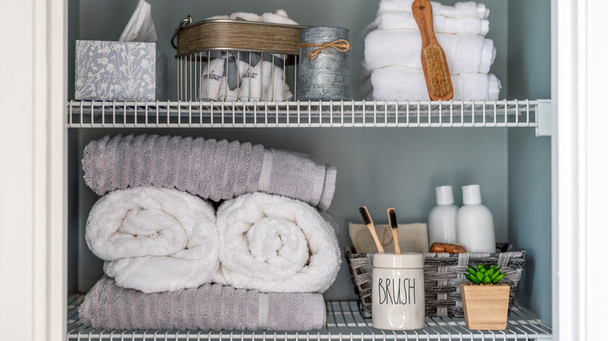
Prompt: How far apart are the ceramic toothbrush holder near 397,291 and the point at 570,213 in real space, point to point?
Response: 26.4 cm

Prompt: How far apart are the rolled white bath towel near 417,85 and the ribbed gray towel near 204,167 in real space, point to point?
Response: 34.3 cm

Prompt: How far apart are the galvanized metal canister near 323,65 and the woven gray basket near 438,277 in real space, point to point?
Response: 36.8 cm

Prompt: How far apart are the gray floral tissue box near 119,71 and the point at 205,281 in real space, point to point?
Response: 33.1 cm

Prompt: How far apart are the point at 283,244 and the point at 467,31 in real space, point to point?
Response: 42.9 cm

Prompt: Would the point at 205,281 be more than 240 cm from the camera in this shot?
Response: no

